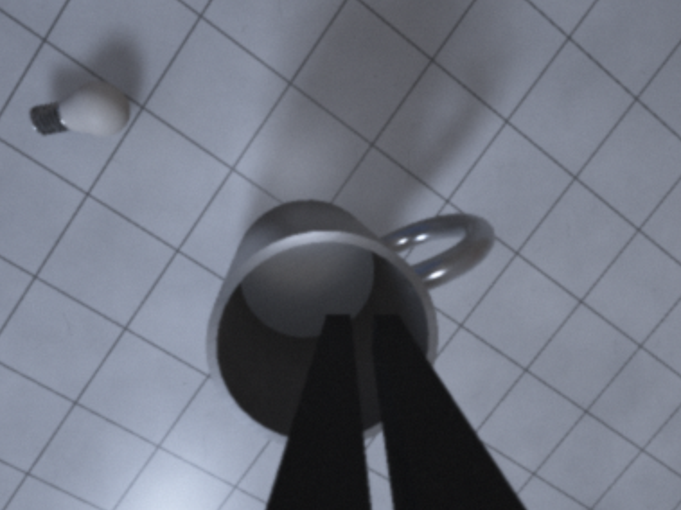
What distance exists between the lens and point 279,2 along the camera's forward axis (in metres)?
0.180

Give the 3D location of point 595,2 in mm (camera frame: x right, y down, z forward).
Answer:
(115, -115, 199)

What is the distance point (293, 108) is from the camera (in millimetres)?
191

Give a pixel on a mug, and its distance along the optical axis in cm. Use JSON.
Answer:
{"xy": [315, 288], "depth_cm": 20.8}

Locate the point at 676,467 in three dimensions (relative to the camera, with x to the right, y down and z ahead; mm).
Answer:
(194, 123, 268)

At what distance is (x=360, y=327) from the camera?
201 mm

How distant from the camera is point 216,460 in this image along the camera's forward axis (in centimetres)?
22.7

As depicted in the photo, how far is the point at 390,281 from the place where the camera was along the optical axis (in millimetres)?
177

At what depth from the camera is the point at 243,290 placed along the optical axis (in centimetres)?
20.3

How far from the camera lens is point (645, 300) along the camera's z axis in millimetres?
239

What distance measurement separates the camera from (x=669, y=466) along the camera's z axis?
267 mm

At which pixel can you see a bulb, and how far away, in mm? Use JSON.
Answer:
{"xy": [85, 112], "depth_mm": 160}
